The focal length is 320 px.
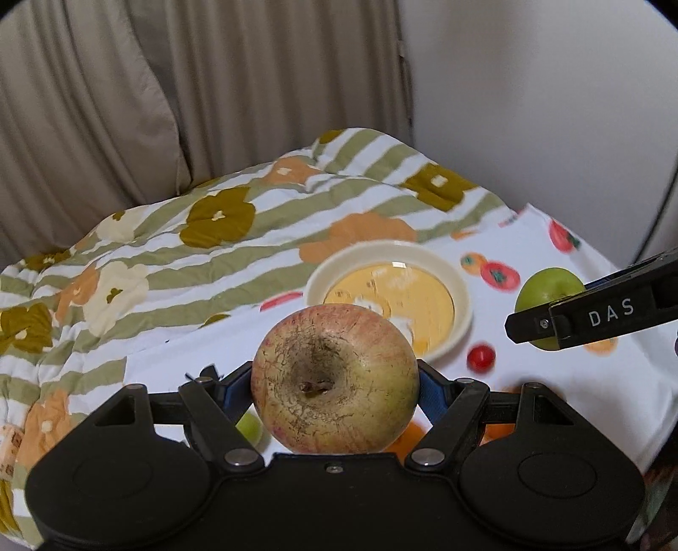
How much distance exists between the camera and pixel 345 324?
0.391 feet

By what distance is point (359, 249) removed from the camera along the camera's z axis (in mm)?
431

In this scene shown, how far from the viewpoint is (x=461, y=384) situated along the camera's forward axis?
103 millimetres

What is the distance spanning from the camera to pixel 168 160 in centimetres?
98.3

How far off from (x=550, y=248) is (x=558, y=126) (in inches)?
22.57

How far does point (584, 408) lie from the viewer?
251mm

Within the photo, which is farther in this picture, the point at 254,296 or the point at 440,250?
the point at 254,296

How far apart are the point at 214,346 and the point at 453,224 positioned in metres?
0.657

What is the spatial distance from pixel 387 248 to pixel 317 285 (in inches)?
4.41

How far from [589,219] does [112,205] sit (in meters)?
1.750

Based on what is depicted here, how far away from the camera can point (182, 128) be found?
0.994 meters

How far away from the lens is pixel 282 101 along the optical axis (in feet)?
3.758

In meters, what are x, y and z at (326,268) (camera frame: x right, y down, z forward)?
(-0.011, -0.034, 0.413)

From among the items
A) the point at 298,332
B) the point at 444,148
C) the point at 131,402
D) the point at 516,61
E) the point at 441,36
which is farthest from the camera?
the point at 444,148

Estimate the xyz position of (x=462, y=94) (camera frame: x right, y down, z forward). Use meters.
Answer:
(0.491, -0.763, 0.958)

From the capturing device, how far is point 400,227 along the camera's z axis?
0.783 meters

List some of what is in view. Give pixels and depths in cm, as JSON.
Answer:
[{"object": "cream bowl", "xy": [460, 288], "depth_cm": 36.6}, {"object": "striped floral quilt", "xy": [170, 237], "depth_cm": 90.4}, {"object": "green apple", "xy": [547, 288], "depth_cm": 15.8}, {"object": "large red-yellow apple", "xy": [335, 377], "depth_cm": 11.3}]

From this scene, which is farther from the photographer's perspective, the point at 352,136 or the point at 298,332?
the point at 352,136
